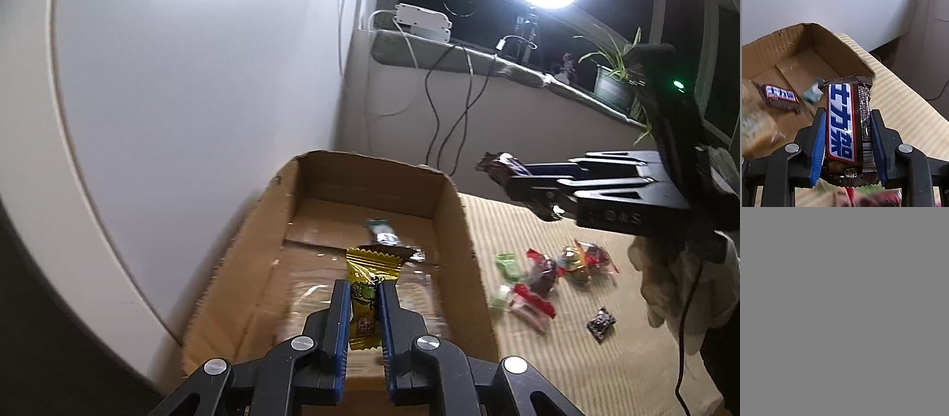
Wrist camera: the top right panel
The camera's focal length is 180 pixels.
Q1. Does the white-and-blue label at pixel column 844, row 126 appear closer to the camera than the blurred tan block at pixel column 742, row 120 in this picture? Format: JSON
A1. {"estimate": true}

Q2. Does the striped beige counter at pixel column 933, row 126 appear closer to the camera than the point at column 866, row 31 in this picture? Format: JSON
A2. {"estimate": true}

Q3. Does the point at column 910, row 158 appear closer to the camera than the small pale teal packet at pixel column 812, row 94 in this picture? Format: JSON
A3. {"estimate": true}

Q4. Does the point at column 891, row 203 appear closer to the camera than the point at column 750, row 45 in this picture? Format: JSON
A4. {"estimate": true}

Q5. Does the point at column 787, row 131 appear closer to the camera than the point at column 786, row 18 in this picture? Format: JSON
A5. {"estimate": true}

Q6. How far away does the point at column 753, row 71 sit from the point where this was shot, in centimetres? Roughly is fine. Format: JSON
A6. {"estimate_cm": 28}

